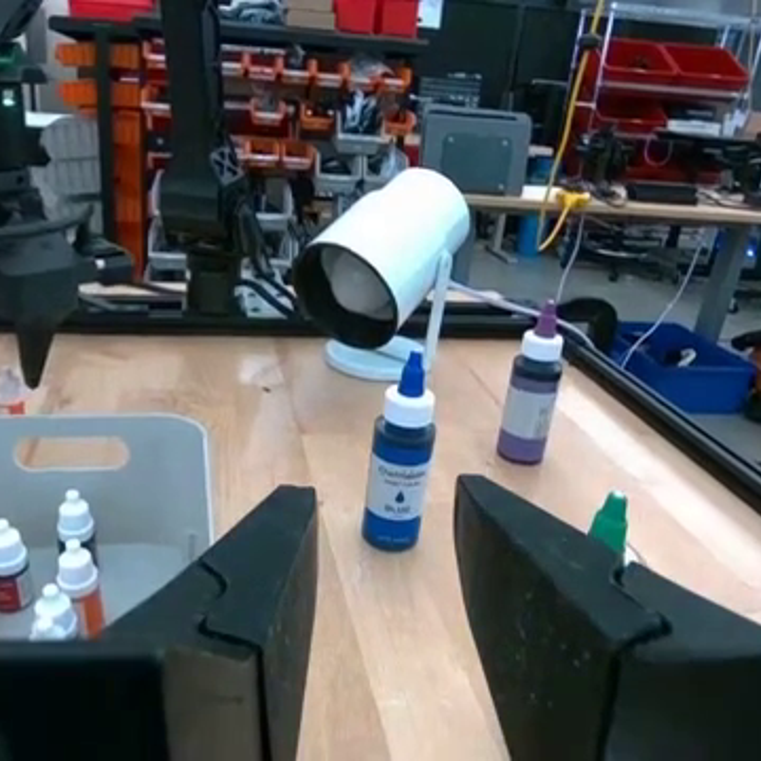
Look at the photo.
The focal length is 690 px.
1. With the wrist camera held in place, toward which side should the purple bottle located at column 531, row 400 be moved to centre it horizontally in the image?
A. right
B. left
B. left
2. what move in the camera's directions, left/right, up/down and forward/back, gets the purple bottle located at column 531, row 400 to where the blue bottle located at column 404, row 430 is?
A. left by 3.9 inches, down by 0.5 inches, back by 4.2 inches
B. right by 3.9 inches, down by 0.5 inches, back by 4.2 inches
A. left by 3.9 inches, down by 0.5 inches, back by 4.2 inches
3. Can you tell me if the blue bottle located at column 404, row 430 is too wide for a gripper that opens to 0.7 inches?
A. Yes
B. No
A. Yes
